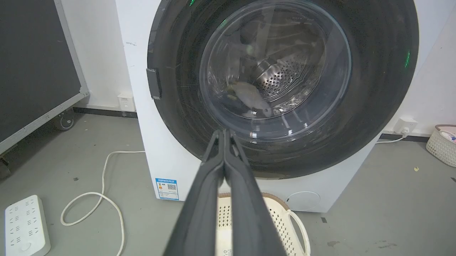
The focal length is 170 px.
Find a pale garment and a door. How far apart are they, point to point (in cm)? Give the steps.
Pale garment: at (249, 97), depth ~ 42.7 cm
Door: at (374, 88), depth ~ 31.8 cm
Gap across the image ~ 22.4 cm
Depth gap = 42.7 - 31.8 = 10.9 cm
Distance = sqrt(gap across the image**2 + depth gap**2) = sqrt(22.4**2 + 10.9**2) = 24.9 cm
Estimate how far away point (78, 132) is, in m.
0.969
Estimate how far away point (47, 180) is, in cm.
68.7
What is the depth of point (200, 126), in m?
0.410
